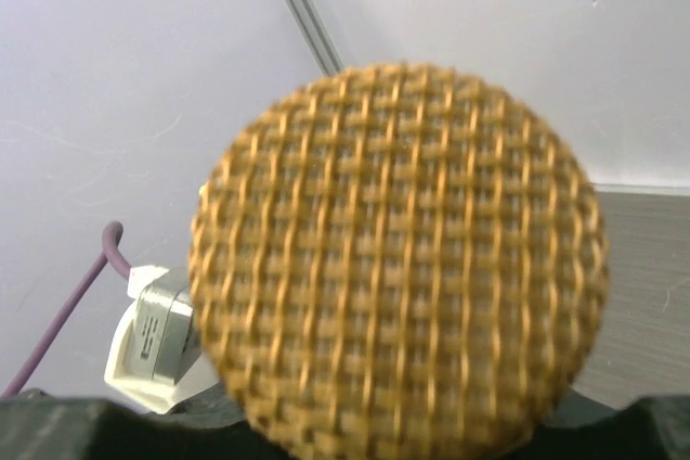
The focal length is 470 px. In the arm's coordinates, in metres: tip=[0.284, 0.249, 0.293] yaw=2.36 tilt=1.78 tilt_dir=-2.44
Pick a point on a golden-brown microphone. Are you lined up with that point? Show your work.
Golden-brown microphone: pixel (398, 252)
Where the gripper would land if it went straight down: below the picture
Offset right in the picture ≈ 0.029 m
Offset up in the picture ≈ -0.059 m (measured parallel to the ground, though from here the point appears above the landing spot)
Picture right, in the arm's axes = (cos(yaw), sin(yaw)) = (cos(2.36), sin(2.36)) = (-0.710, 0.704)
Picture up, in the arm's axes = (-sin(yaw), cos(yaw)) = (-0.704, -0.710)
Move = offset right × picture right + offset up × picture up = 0.029 × (-0.710, 0.704) + (-0.059) × (-0.704, -0.710) = (0.021, 0.062) m
Goal = tip + move = (0.284, 0.249) + (0.021, 0.062) = (0.305, 0.311) m
Distance to move = √(0.021² + 0.062²) = 0.065 m
Lined up (within 0.02 m)? 0.065 ≥ 0.02, so no
